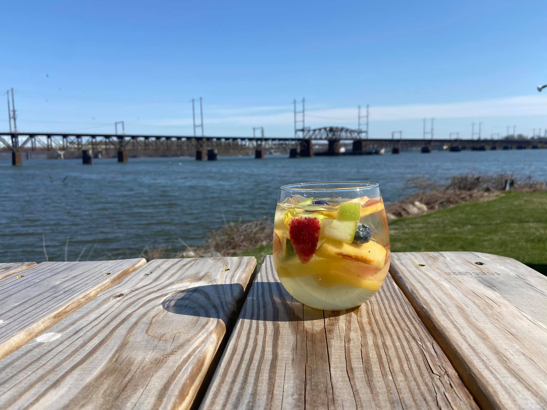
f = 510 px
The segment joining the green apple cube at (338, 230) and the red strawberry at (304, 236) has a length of 3.0 centimetres.
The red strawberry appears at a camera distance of 44.4 centimetres.
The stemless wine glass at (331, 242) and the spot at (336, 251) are 0.9 centimetres apart.
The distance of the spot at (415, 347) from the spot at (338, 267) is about 9.1 centimetres.
